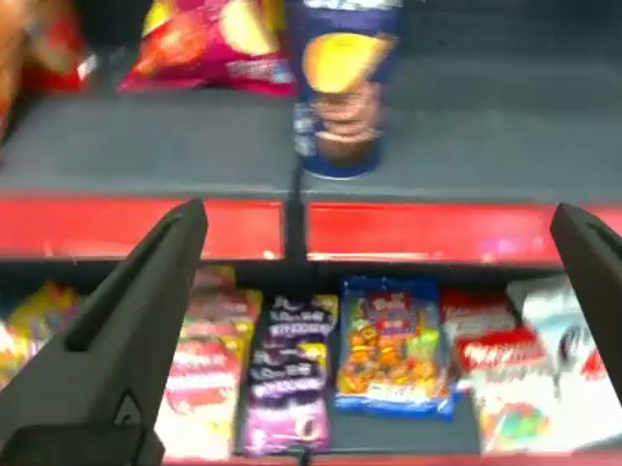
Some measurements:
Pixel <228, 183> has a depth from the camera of 31.0 centimetres.
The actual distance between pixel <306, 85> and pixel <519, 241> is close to 17.6 centimetres.
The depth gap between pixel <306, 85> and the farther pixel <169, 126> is 10.1 centimetres.
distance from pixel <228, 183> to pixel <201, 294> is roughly 48.0 centimetres
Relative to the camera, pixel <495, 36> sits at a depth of 51.3 centimetres.
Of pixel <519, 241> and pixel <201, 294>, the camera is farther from pixel <201, 294>.
